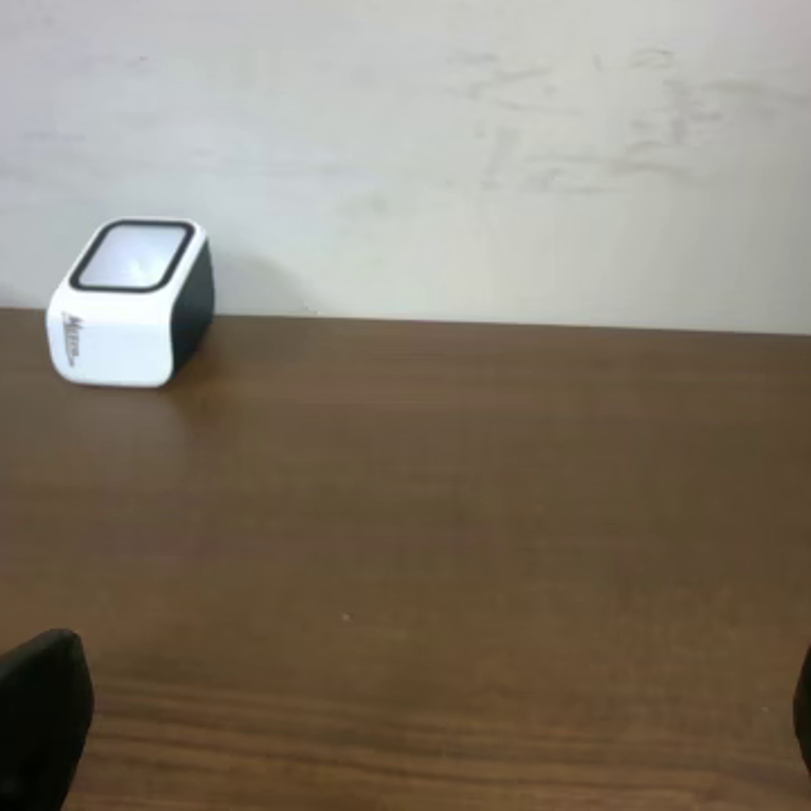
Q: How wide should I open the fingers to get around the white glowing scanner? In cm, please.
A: 11.6 cm
